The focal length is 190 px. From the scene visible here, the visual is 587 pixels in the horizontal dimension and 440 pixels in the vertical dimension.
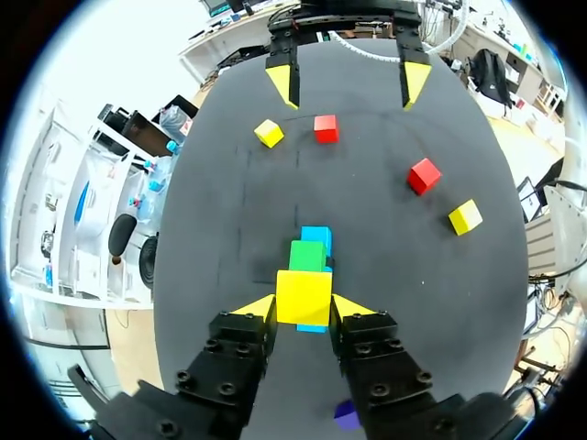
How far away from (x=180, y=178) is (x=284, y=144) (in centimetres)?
24.2

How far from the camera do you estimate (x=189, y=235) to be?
296 mm

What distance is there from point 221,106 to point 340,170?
0.357m

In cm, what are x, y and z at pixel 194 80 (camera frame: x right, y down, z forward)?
(-150.0, -200.4, 180.9)

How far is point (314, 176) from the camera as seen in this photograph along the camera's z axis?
26.2cm

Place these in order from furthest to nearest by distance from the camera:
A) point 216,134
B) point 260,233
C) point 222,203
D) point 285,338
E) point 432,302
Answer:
point 216,134 > point 222,203 > point 260,233 > point 285,338 > point 432,302

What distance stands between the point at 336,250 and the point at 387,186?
107 mm

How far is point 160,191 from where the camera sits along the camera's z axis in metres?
0.897

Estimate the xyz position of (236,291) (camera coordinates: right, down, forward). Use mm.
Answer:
(-93, 93, 247)

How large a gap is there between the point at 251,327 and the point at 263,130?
279 mm

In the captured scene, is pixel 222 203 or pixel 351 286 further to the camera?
pixel 222 203

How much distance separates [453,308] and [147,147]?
1962mm

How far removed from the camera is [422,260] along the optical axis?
0.644 ft

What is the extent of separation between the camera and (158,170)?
97.9 centimetres

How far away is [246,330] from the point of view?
6.6 cm

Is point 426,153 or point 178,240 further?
point 178,240

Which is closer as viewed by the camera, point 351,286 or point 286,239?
point 351,286

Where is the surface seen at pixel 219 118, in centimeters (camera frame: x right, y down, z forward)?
(-19.1, -24.3, 36.7)

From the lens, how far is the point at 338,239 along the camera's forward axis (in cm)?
23.1

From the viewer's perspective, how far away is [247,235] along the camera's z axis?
26.5cm

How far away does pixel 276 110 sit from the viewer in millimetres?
322

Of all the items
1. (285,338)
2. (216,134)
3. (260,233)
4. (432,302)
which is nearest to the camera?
(432,302)

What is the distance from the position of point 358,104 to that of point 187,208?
1.184 ft
